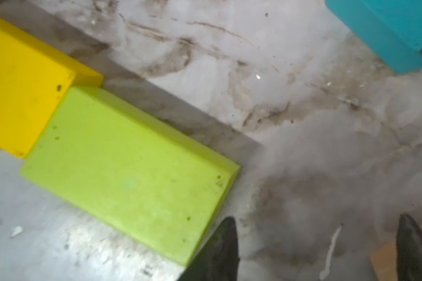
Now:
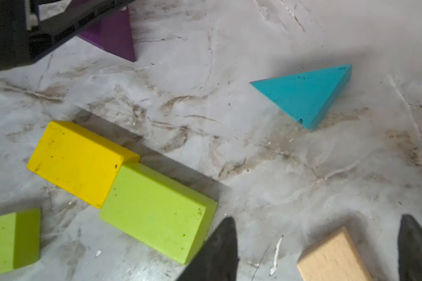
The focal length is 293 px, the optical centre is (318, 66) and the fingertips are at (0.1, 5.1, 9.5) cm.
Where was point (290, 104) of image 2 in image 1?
[404, 20]
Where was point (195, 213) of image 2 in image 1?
[212, 183]
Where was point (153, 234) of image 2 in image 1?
[130, 211]
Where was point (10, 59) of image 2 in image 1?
out of view
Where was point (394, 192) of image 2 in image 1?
out of view
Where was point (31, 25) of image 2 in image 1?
out of view
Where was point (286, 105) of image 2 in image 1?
[398, 20]
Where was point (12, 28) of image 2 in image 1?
out of view
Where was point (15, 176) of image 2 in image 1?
out of view
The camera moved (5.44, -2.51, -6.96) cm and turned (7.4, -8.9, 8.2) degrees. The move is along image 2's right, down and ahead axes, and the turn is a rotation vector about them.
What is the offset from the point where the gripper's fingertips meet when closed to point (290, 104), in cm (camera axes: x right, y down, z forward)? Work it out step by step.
Match in image 1: (404, 20)
Lens distortion: small
With the camera's turn undone = (404, 20) rotated by (-7.4, 8.9, -8.2) degrees = (449, 41)
Parallax in x = 449 − 290 = 159 px
Pixels from centre = 449 − 318 = 131 px
Depth = (focal length × move right − pixels from centre × move ahead) ÷ parallax = (293 × 5.44 − 131 × (-6.96)) ÷ 159 = (1593.92 − (-911.76)) ÷ 159 = 2505.68 ÷ 159 = 15.8 cm
Right of the camera = (x − centre x) × depth ÷ focal length = (290 − 318) × 15.8 ÷ 293 = -1.5 cm
Down from the camera = (y − centre y) × depth ÷ focal length = (104 − 66) × 15.8 ÷ 293 = 2.0 cm
From the fingertips = (right, down, depth) − fingertips = (-1.5, 2.0, 15.8) − (0.1, 5.1, 9.5) = (-1.6, -3.1, 6.3) cm
Would the fingertips close on that exact spot? no
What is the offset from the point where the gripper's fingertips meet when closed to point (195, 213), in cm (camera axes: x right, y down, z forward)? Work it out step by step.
Match in image 1: (212, 183)
Lens distortion: small
With the camera's turn undone = (212, 183) rotated by (-7.4, 8.9, -8.2) degrees = (277, 235)
Parallax in x = 277 − 195 = 82 px
Pixels from centre = 277 − 318 = -41 px
Depth = (focal length × move right − pixels from centre × move ahead) ÷ parallax = (293 × 5.44 − (-41) × (-6.96)) ÷ 82 = (1593.92 − 285.36) ÷ 82 = 1308.56 ÷ 82 = 16.0 cm
Right of the camera ≈ -6.7 cm
Down from the camera ≈ 7.5 cm
From the fingertips = (right, down, depth) − fingertips = (-6.7, 7.5, 16.0) − (0.1, 5.1, 9.5) = (-6.8, 2.4, 6.5) cm
Would the fingertips close on that exact spot? no
